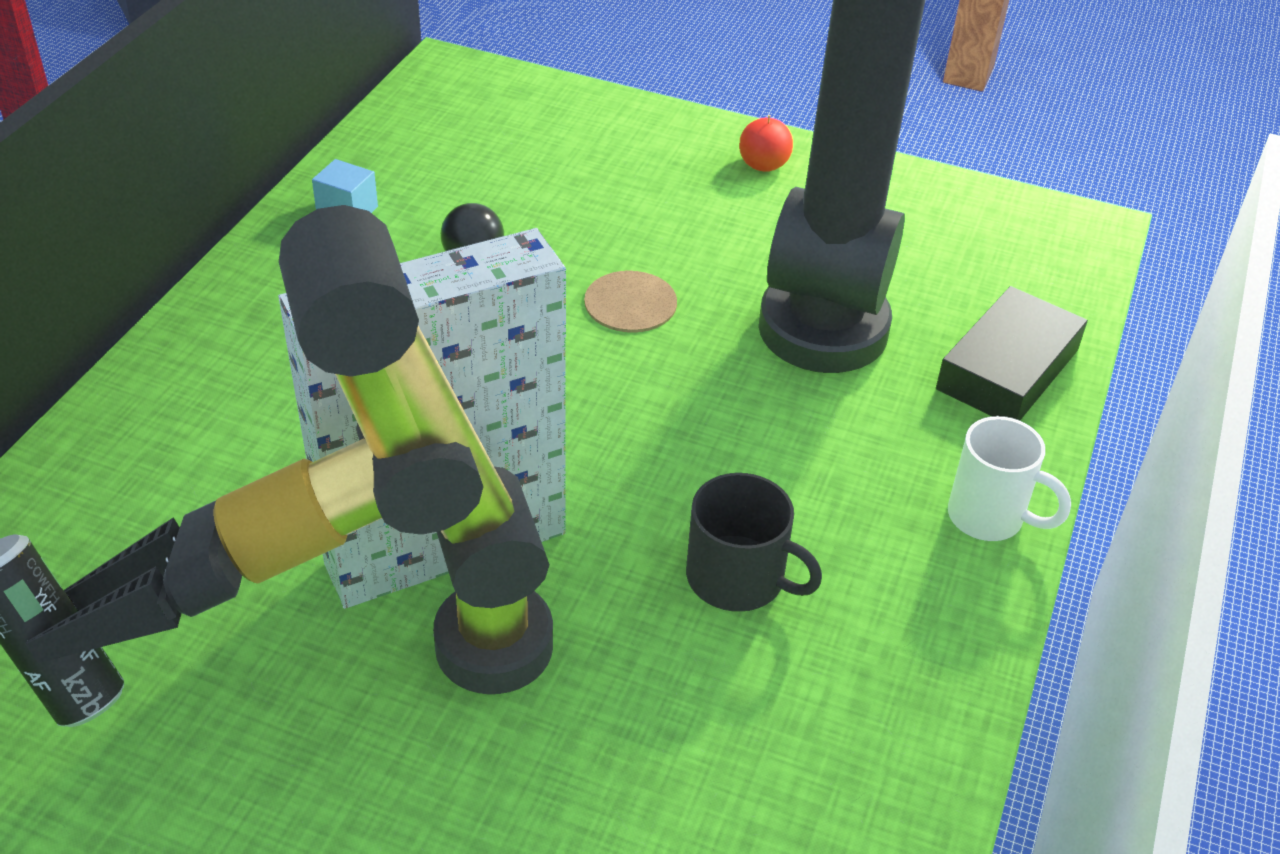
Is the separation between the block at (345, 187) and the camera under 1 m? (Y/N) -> N
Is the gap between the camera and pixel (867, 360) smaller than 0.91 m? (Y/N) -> N
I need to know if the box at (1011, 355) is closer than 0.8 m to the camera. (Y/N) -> N
